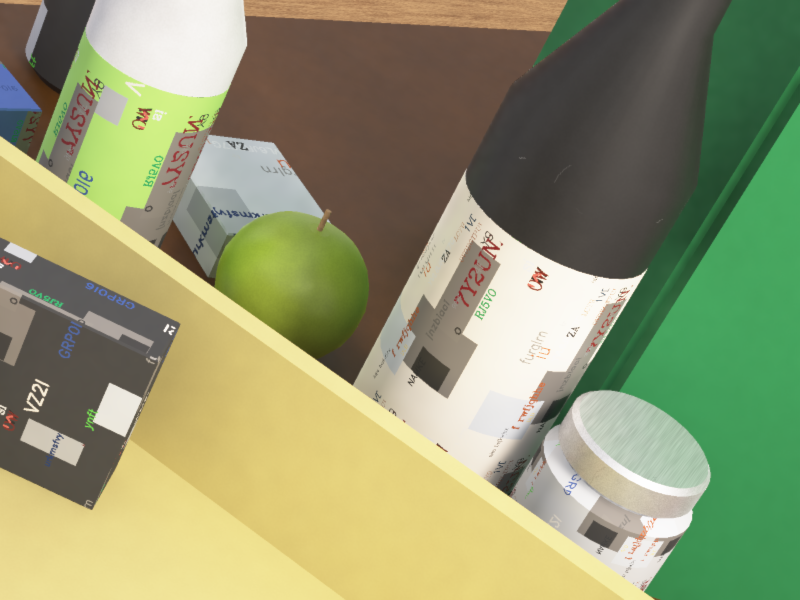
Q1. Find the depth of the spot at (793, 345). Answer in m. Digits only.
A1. 0.648

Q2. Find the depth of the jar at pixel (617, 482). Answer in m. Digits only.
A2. 0.587

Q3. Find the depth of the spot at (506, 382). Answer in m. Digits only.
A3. 0.609

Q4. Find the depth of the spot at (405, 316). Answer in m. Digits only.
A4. 0.626

